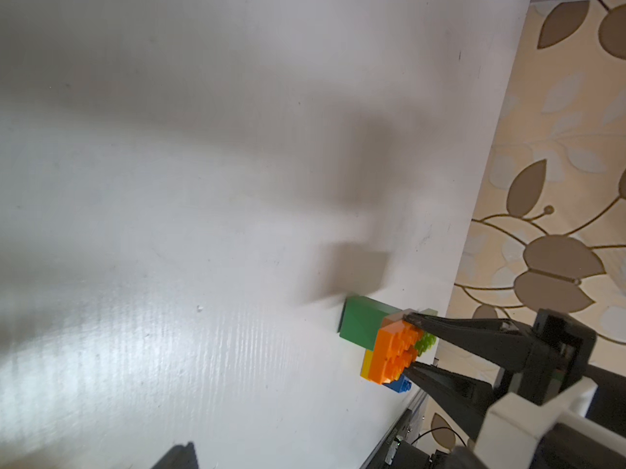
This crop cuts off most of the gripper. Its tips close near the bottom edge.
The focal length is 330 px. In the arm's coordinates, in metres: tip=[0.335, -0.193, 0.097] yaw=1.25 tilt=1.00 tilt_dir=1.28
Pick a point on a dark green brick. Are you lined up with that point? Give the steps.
Dark green brick: pixel (361, 323)
Spot straight below the gripper: (156, 359)
Offset right in the picture: about 0.153 m
Offset up in the picture: about -0.060 m, ignoring height (the point only appears above the landing spot because of the viewpoint)
Picture right, in the arm's axes = (cos(yaw), sin(yaw)) = (cos(1.25), sin(1.25)) = (0.315, 0.949)
Picture up, in the arm's axes = (-sin(yaw), cos(yaw)) = (-0.949, 0.315)
Move = offset right * picture right + offset up * picture up = 0.153 * (0.315, 0.949) + (-0.060) * (-0.949, 0.315) = (0.105, 0.126) m
Target = tip + move = (0.335, -0.193) + (0.105, 0.126) = (0.440, -0.067) m
Length of the move = sqrt(0.105^2 + 0.126^2) = 0.164 m
Lined up (within 0.02 m)? 0.164 >= 0.02, so no
